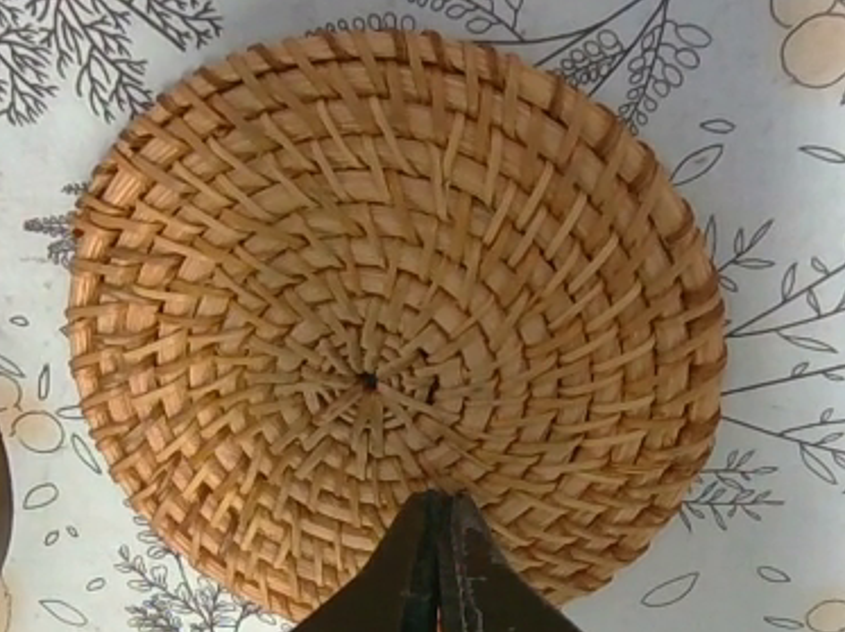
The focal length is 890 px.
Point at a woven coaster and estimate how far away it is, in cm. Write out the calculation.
Location: (383, 266)
Opposite edges: (71, 340), (720, 301)
Span in pixels = √((720 − 71)² + (340 − 301)²) = 650 px
Physical span ≈ 10.4 cm
Depth = focal length × physical span ÷ span in pixels = 890 × 10.4 ÷ 650 = 14.2 cm
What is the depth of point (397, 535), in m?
0.119
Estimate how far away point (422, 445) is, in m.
0.147
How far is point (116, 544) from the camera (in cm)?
17.1
